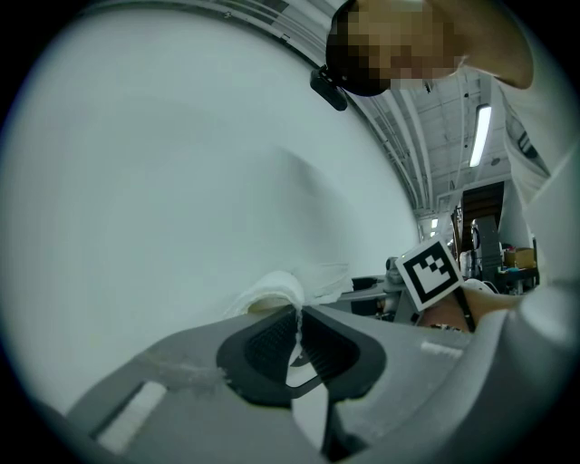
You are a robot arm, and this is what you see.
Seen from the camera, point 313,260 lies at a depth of 28.5 centimeters.
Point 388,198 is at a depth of 86.1 centimeters.
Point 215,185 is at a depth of 18.5 centimeters.
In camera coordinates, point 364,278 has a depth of 23.1 centimeters.
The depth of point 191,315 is 13.9 centimeters.
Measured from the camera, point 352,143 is 59.6 centimeters away.
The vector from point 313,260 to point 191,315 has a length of 23.4 centimeters.
